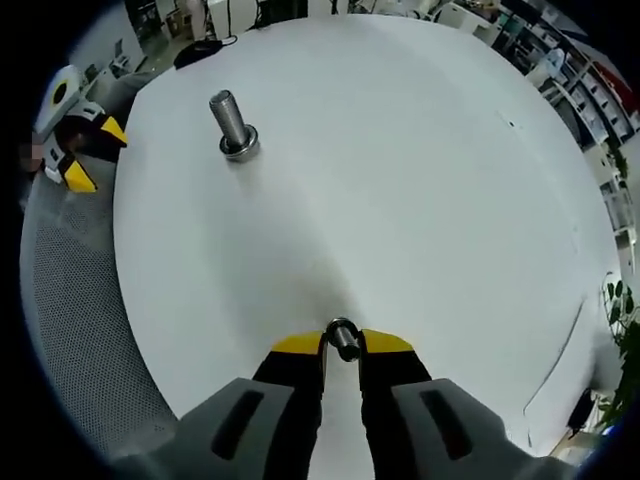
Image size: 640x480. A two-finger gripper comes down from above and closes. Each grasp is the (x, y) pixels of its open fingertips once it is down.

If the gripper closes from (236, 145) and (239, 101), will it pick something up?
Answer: Yes

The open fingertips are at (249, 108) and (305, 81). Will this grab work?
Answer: No

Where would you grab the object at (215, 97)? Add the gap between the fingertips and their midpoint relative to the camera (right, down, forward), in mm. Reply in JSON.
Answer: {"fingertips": [[201, 143], [261, 105]], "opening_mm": 58, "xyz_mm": [-83, -94, 138]}

